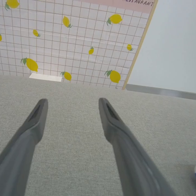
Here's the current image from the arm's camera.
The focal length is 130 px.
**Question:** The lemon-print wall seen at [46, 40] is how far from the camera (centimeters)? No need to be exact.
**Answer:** 76 cm

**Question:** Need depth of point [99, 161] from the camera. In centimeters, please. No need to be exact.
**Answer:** 22 cm

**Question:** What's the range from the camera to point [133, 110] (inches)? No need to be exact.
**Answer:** 14 in

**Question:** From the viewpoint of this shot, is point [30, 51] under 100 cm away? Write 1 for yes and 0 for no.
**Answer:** 1

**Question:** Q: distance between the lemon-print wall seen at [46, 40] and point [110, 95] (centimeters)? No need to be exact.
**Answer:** 60 cm

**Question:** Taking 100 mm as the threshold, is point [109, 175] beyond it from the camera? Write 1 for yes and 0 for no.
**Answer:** 1

